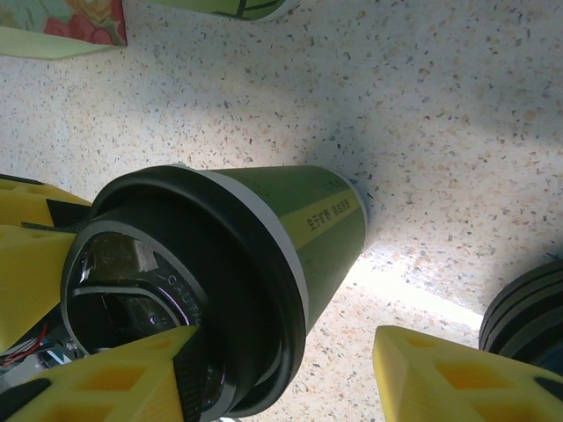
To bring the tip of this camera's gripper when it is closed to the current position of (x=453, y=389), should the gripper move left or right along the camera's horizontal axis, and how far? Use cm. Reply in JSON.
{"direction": "right", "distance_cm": 2.8}

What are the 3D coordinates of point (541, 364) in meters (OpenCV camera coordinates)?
(0.081, 0.047, 0.107)

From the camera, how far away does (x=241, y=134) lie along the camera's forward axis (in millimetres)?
222

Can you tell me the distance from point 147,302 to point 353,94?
13.9 centimetres

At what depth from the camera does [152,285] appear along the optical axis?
0.102m

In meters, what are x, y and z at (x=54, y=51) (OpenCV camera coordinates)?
(-0.182, -0.130, 0.271)

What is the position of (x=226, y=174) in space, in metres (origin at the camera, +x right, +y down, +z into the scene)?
(-0.019, -0.013, 0.114)

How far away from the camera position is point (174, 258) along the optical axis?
0.286 ft

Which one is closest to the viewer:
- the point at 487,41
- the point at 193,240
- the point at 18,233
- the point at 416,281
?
the point at 193,240

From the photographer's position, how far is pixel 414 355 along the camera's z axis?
7.1 centimetres

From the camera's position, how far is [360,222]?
17.3 cm

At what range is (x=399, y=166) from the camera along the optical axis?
0.576 ft

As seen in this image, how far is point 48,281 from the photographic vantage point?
111 millimetres

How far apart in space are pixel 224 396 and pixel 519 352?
0.093 m

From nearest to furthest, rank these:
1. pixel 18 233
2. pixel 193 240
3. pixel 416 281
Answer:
pixel 193 240 → pixel 18 233 → pixel 416 281

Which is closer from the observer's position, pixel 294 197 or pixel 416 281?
pixel 294 197

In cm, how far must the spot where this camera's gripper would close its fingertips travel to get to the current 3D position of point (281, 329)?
0.5

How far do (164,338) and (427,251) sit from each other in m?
0.142

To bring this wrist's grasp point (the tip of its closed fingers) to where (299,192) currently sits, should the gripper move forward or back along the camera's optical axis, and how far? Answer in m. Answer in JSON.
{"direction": "forward", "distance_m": 0.038}

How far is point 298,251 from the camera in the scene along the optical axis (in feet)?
0.349

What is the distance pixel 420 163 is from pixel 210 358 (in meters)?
0.133

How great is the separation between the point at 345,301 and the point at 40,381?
6.73 inches

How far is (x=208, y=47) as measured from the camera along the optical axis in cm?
21.9

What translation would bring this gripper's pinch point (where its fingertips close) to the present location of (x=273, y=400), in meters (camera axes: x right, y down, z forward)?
(-0.004, 0.024, 0.014)

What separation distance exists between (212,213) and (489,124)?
131 mm

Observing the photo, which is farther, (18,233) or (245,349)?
(18,233)
